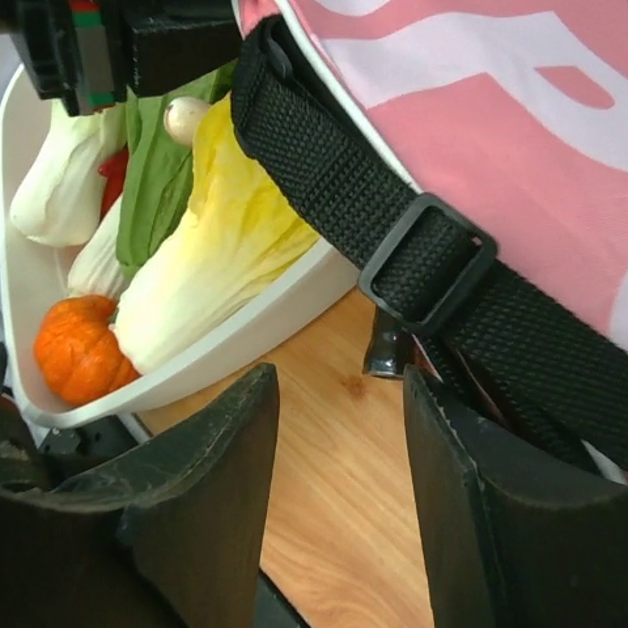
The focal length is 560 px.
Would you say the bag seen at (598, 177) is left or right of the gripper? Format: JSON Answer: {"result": "right"}
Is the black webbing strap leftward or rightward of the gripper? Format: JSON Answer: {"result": "right"}
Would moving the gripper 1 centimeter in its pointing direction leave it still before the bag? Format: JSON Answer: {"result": true}
